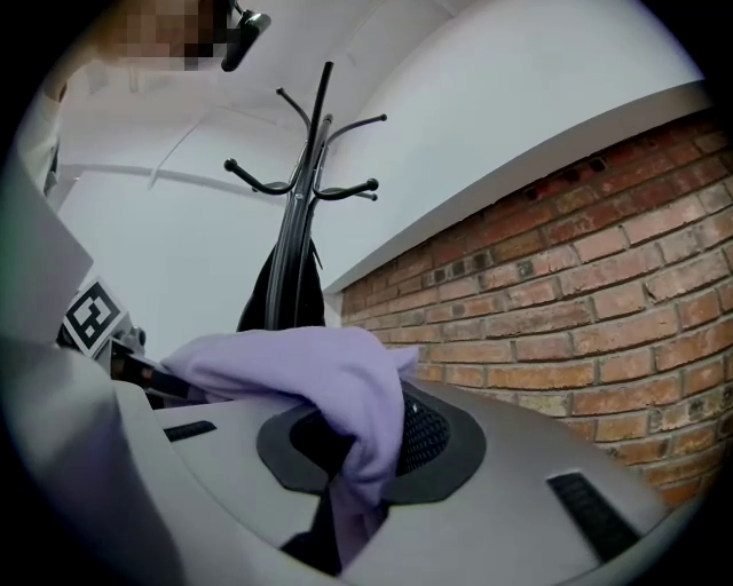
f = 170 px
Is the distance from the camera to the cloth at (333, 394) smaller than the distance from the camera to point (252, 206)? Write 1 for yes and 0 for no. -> 1
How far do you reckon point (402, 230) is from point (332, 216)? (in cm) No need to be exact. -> 75cm
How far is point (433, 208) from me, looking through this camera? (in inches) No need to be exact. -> 15in
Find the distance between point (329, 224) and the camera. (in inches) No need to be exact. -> 43in
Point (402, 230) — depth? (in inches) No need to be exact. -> 19in
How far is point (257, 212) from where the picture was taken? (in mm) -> 1053mm
